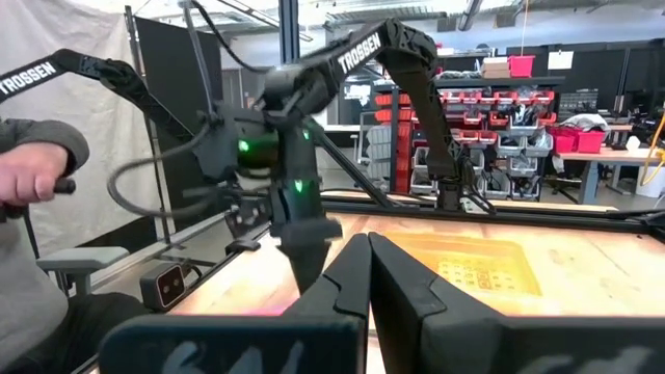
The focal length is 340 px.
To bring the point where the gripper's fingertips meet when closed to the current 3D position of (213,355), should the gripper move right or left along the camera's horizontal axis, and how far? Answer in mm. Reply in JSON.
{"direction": "left", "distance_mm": 23}

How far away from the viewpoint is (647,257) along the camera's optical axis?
0.55 meters

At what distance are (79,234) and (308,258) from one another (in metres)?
2.31

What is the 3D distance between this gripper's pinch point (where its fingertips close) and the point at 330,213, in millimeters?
697

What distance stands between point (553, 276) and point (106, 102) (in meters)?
2.58

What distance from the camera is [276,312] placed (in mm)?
427

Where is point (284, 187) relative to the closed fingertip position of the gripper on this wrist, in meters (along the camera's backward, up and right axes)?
(-0.244, 0.020, -0.063)

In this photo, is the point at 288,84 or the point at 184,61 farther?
the point at 184,61

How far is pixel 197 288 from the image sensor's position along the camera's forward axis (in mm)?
486

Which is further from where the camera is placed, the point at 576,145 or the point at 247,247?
the point at 576,145

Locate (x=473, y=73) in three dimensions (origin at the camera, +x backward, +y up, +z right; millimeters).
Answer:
(-2256, 781, 939)

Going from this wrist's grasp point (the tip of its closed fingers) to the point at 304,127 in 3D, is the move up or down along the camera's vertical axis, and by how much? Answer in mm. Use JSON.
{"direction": "up", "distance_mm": 87}

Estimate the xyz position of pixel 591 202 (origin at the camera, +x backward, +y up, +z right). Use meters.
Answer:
(-2.371, -0.094, 1.837)

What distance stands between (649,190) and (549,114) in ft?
6.05

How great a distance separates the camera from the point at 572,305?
0.42 meters

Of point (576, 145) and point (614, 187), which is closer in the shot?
point (576, 145)

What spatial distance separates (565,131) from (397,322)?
2.61 meters

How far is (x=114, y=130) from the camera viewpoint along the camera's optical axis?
88.40 inches

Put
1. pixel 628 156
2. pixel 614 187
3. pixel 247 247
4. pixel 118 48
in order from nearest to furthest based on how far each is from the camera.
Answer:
1. pixel 247 247
2. pixel 628 156
3. pixel 118 48
4. pixel 614 187

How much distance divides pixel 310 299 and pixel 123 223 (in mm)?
2722

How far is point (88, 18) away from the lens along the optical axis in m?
2.15

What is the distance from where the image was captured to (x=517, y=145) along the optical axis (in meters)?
2.18

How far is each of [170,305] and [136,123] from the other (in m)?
2.40

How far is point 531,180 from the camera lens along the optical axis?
220.3 centimetres

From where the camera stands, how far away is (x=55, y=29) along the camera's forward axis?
1.96 meters

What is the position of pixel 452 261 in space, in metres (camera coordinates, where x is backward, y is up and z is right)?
(-0.517, -0.112, 0.183)

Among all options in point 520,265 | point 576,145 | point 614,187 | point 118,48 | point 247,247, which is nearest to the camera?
point 520,265
